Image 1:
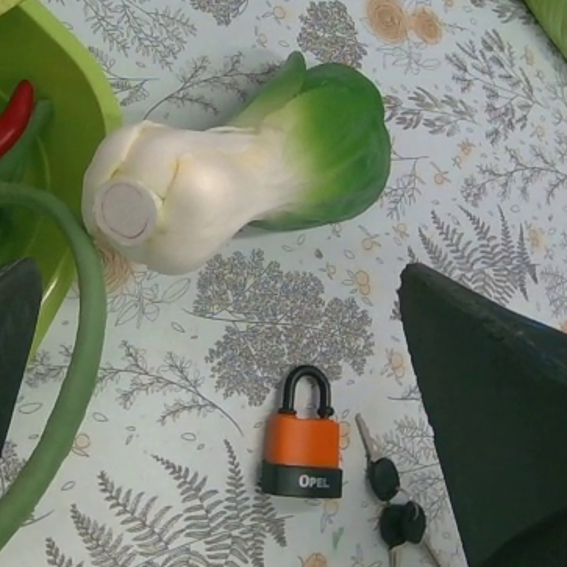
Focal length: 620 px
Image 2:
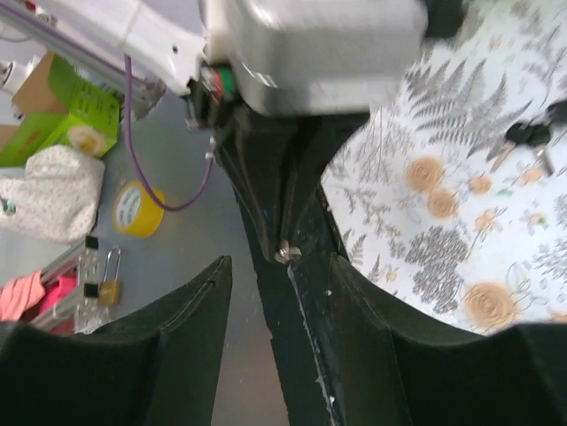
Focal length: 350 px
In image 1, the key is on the right.
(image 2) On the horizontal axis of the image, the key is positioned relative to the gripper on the right.
